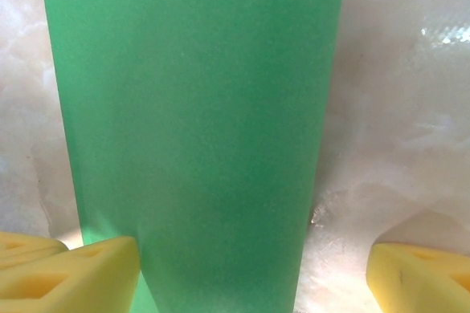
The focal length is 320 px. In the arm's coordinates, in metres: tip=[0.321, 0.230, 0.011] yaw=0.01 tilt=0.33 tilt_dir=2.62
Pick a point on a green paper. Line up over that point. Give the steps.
Green paper: at (194, 49)
Going straight down, the gripper lands at: (259, 251)
Offset right in the image: about -0.009 m
Offset up in the image: about 0.058 m
Image right, in the arm's axes = (cos(yaw), sin(yaw)) = (cos(0.01), sin(0.01)) = (1.000, 0.010)
Image up, in the arm's axes = (-sin(yaw), cos(yaw)) = (-0.010, 1.000)
Move = offset right * image right + offset up * image up = -0.009 * (1.000, 0.010) + 0.058 * (-0.010, 1.000) = (-0.010, 0.058) m
New position = tip + move = (0.321, 0.230) + (-0.010, 0.058) = (0.311, 0.288) m
Length of the move = sqrt((-0.010)^2 + 0.058^2) = 0.059 m
Already lined up (within 0.02 m)? 0.059 >= 0.02, so no
